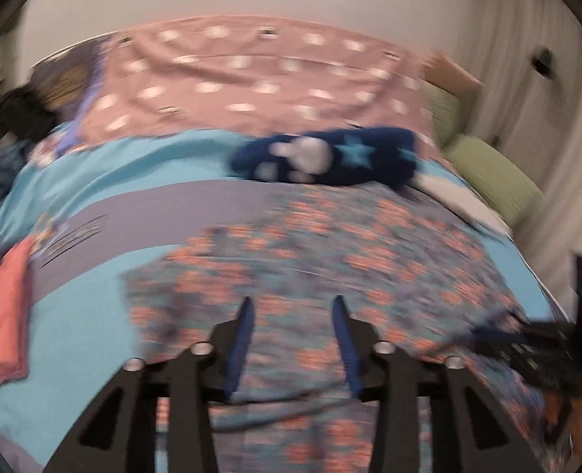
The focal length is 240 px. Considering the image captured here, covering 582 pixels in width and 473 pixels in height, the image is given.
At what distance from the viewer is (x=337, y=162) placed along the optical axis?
38.1 centimetres

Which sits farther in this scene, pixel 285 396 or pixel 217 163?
pixel 217 163

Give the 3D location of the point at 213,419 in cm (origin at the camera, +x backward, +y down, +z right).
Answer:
(-11.2, 11.3, -4.9)

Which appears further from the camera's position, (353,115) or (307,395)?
(353,115)

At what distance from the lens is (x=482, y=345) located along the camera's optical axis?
0.16m

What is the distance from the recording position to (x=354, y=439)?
0.369ft

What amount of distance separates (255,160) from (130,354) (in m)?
0.35

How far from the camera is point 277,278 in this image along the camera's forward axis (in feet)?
0.67

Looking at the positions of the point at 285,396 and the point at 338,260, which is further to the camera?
the point at 338,260

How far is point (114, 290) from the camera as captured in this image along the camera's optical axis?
7.10 inches

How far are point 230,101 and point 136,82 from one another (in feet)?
1.27

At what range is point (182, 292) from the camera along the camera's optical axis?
16.6 cm

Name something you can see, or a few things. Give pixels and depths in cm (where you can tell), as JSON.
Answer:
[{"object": "coral cloth", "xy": [4, 312]}, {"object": "pink dotted cover", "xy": [259, 77], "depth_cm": 71.3}]

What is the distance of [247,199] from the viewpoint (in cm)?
30.4

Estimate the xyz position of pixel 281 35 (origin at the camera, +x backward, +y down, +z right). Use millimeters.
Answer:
(-715, -809, -42)

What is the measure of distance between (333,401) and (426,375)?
100 millimetres

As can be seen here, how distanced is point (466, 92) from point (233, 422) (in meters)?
1.67

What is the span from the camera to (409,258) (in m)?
0.26
